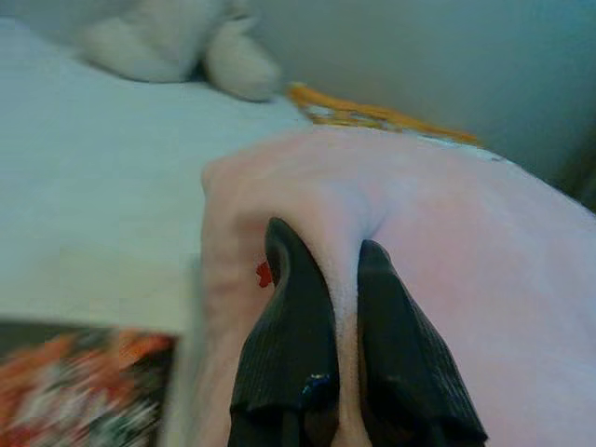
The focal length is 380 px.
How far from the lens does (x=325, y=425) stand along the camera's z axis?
0.200 ft

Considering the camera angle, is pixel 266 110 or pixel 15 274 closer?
pixel 15 274

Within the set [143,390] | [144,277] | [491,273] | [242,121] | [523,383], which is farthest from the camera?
[242,121]

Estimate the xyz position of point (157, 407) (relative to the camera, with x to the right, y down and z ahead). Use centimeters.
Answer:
(-10.8, 13.6, 28.0)

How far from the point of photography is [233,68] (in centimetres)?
94.0

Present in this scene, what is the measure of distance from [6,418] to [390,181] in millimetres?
289

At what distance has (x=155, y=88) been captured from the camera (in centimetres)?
89.7

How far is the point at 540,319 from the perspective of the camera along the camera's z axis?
0.119 m

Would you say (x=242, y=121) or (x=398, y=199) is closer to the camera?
(x=398, y=199)

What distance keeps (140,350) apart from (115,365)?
0.022m

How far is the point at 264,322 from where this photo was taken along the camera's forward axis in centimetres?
6.7

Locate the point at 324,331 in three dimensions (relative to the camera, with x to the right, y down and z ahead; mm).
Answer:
(4, 18, 63)

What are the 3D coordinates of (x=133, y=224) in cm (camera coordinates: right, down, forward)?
(-20.8, 0.1, 46.5)

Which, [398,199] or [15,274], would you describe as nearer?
[398,199]

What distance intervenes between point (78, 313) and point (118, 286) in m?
0.049

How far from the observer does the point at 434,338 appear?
0.066 m

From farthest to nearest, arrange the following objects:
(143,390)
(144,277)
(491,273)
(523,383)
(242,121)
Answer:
1. (242,121)
2. (144,277)
3. (143,390)
4. (491,273)
5. (523,383)

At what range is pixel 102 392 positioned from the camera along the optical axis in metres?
0.276

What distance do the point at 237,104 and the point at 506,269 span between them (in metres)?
0.905

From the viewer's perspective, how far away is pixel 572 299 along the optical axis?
13.1 centimetres

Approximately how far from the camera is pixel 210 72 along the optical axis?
95.9cm

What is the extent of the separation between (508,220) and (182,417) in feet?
0.857

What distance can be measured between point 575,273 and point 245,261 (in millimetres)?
123
